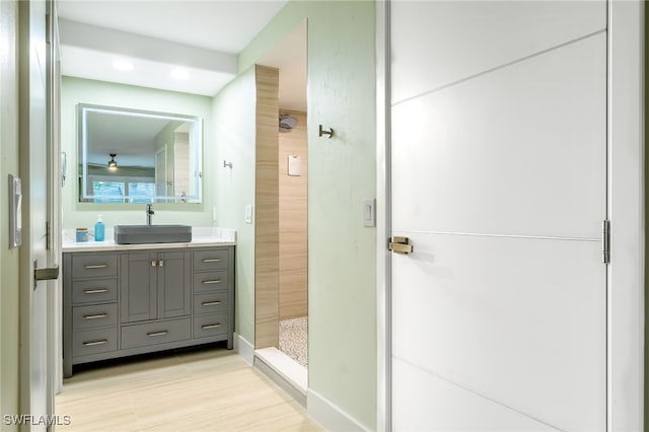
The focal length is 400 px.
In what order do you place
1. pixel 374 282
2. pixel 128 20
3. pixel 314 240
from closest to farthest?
pixel 374 282 → pixel 314 240 → pixel 128 20

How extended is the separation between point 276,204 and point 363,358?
1477 millimetres

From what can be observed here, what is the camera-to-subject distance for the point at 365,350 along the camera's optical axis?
1.81 meters

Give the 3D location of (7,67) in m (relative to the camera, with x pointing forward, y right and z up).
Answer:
(0.61, -0.48, 0.23)

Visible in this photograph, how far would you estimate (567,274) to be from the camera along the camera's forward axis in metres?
1.04

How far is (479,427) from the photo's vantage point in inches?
50.0

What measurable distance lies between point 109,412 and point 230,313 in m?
1.19

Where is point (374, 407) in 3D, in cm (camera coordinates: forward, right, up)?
(175, 22, -84)

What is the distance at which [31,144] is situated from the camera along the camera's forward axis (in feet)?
2.76

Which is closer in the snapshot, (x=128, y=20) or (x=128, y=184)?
(x=128, y=20)

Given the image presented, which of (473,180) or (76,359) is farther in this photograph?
(76,359)

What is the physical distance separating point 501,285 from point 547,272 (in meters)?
0.15

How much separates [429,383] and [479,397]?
0.23 meters

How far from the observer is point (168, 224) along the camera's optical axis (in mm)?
3635

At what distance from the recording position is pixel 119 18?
266cm

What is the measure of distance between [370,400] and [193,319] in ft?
6.16

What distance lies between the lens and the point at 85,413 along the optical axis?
2234mm

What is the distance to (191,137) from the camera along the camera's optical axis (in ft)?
12.3

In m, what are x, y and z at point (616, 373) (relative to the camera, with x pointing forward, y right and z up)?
(0.93, 0.68, -0.37)

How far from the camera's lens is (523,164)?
3.76 feet

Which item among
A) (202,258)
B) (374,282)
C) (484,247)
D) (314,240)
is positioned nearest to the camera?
(484,247)

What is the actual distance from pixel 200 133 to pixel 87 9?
1.40m
